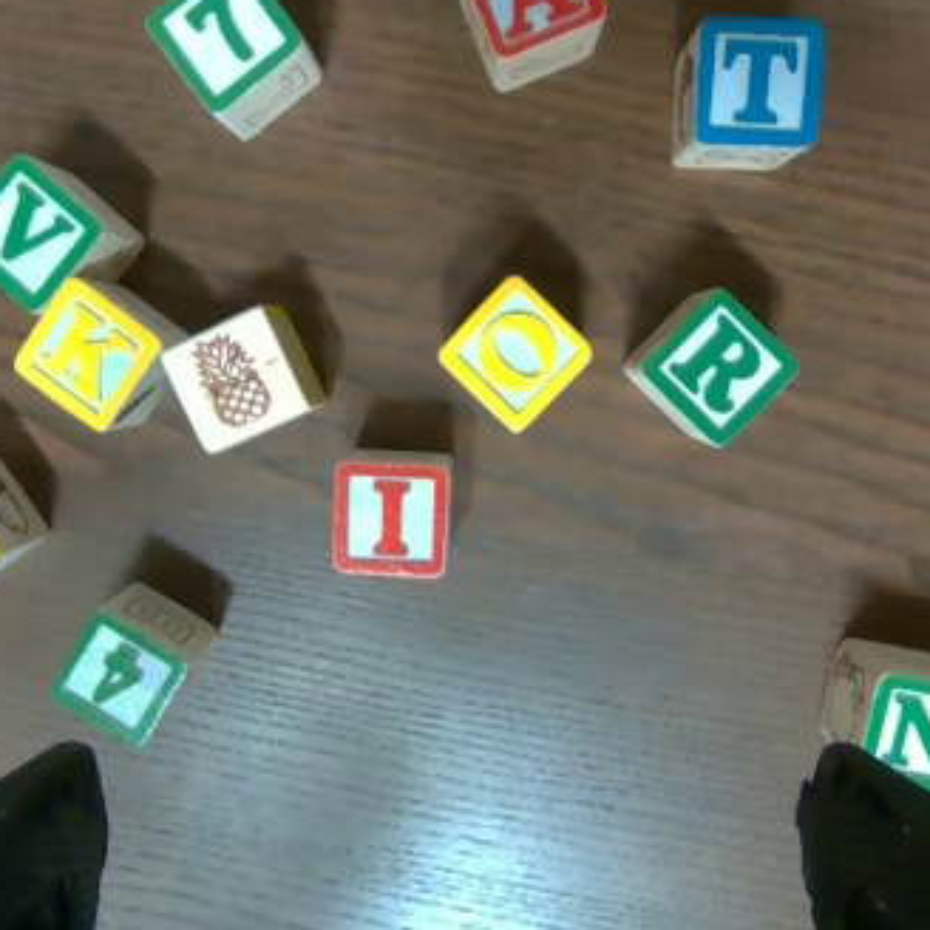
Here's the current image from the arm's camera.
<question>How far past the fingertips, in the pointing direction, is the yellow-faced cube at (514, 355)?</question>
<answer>approximately 15.4 cm</answer>
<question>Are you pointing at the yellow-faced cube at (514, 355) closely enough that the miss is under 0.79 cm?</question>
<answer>no</answer>
